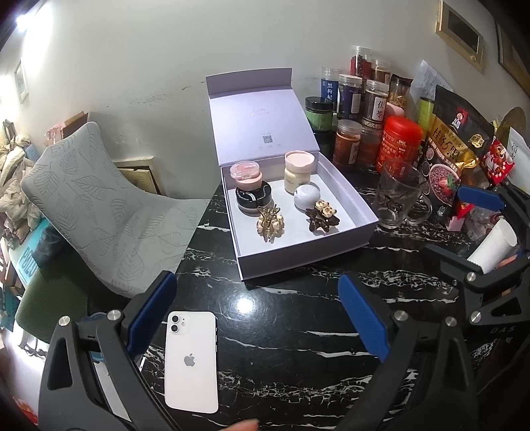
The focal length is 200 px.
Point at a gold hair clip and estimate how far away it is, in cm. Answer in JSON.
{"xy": [270, 224], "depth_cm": 33.4}
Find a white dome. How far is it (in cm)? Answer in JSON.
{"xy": [307, 196], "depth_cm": 36.2}
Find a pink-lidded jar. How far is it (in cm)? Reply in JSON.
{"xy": [247, 172], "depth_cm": 37.1}
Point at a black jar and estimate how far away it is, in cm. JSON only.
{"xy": [253, 197], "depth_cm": 36.6}
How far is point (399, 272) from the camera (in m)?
0.271
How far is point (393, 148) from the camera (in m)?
0.387
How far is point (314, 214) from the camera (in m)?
0.338
